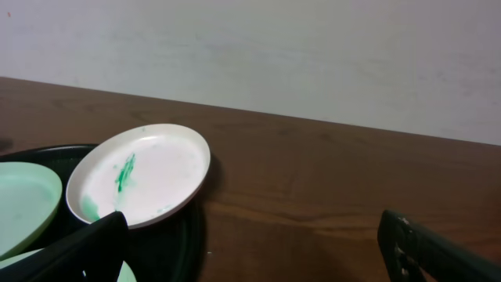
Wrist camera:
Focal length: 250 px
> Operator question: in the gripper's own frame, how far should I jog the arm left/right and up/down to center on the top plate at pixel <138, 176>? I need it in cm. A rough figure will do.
15 centimetres left, 12 centimetres down.
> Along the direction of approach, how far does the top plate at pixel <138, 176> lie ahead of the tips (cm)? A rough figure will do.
22 centimetres.
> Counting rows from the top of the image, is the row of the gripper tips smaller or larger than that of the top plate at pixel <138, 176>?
Larger.
